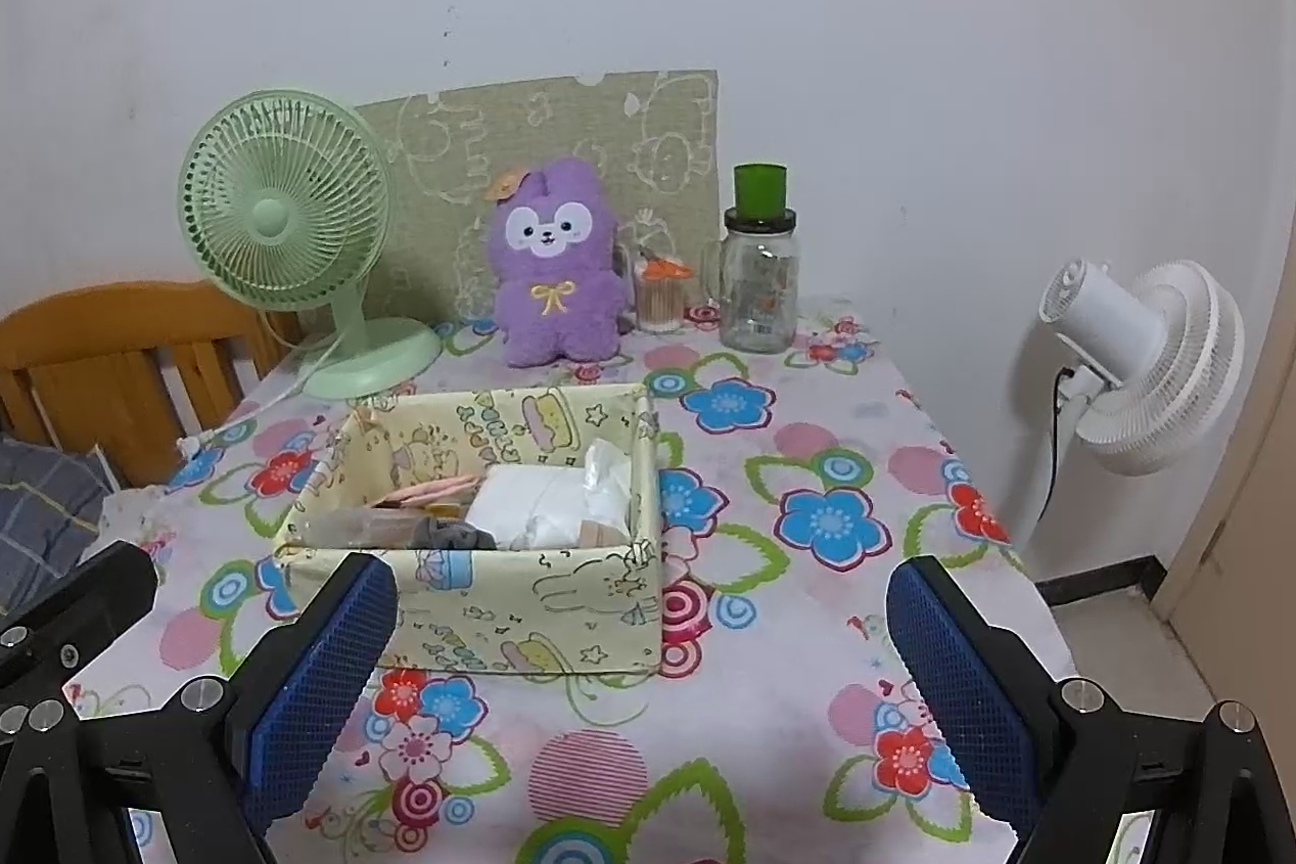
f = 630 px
**Splitting the image with a vertical line between the white floor fan at (x=1158, y=347) and the purple plush toy, is the purple plush toy in the left or right part?**
left

**If objects are stored in an array ordered by image column, with index 0 at the left, which gets index 0: the purple plush toy or the green desk fan at (x=284, y=190)?**
the green desk fan

